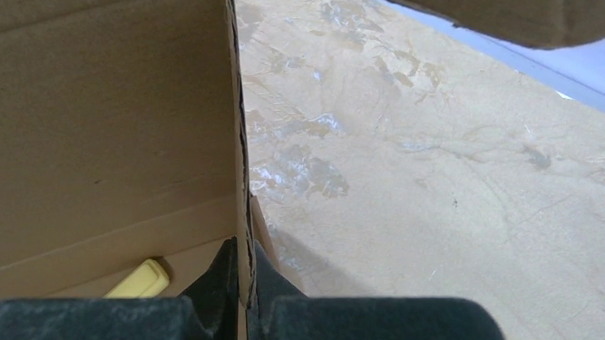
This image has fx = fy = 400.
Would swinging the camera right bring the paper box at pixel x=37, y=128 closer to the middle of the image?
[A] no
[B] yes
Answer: [A]
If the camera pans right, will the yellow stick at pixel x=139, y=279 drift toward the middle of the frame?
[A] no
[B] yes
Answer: [A]
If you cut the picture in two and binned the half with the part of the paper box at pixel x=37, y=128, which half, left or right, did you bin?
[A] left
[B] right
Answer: [A]
